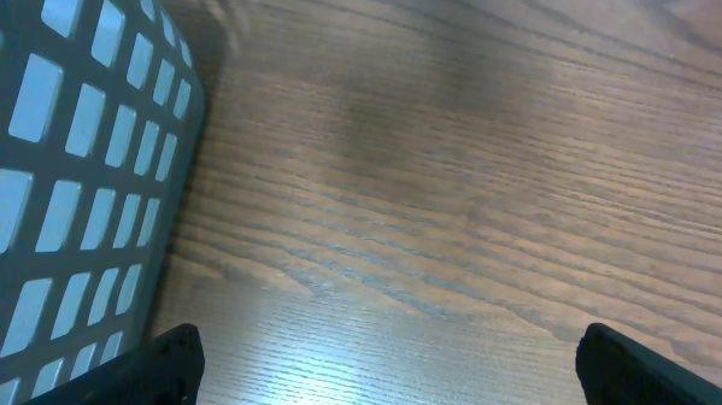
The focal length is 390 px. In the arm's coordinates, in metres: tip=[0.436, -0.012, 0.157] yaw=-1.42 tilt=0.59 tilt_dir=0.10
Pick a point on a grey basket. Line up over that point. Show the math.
Grey basket: pixel (103, 93)
Going straight down, the gripper lands at: (378, 291)
Offset right in the image ≈ -0.108 m
Offset up in the image ≈ 0.083 m
Image right, in the arm's axes = (cos(yaw), sin(yaw)) = (cos(-1.42), sin(-1.42)) = (0.150, -0.989)
Image up, in the arm's axes = (-sin(yaw), cos(yaw)) = (0.989, 0.150)
Move = offset right × image right + offset up × image up = -0.108 × (0.150, -0.989) + 0.083 × (0.989, 0.150) = (0.066, 0.119) m
Target = tip + move = (0.436, -0.012) + (0.066, 0.119) = (0.502, 0.107) m
Length of the move = √(0.066² + 0.119²) = 0.136 m
Already lined up (within 0.02 m)? 0.136 ≥ 0.02, so no
